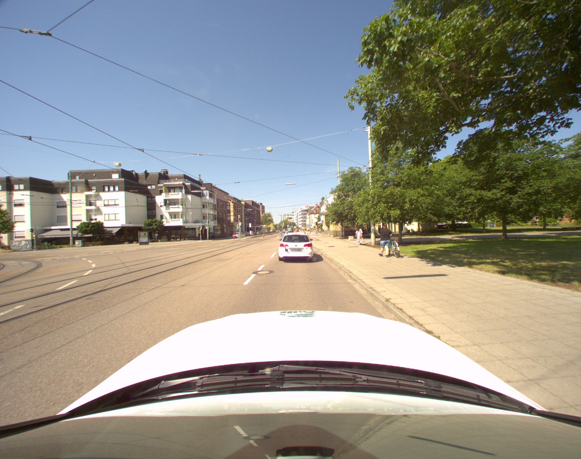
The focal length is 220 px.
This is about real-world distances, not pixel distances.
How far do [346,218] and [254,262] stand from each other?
19.3 metres

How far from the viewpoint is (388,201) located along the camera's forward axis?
1741 cm

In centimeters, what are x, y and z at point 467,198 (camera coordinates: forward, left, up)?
(1740, -1380, 236)

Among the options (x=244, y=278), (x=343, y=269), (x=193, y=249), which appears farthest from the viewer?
(x=193, y=249)

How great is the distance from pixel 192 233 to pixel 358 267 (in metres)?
48.4

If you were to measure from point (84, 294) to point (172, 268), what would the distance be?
158 inches

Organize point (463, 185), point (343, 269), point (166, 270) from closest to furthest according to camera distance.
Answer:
point (343, 269)
point (166, 270)
point (463, 185)

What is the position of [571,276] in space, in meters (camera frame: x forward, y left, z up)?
(5.17, -6.58, -1.12)

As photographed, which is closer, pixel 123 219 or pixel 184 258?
pixel 184 258

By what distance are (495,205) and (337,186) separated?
16.3m

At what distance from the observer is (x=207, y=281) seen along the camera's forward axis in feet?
22.2

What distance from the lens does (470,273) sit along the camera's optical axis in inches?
231

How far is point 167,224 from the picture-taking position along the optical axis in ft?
151

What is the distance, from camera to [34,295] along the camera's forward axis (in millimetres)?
6210

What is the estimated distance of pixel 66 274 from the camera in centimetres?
945

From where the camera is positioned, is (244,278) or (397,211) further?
(397,211)

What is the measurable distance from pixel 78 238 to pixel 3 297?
49.3m

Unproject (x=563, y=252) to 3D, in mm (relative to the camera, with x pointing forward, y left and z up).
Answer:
(8519, -10522, -953)

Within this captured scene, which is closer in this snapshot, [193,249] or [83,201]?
[193,249]

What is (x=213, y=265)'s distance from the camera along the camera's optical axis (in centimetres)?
1059

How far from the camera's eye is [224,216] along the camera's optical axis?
6957cm

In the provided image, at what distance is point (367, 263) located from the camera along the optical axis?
8607 mm

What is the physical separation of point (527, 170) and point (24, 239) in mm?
68476
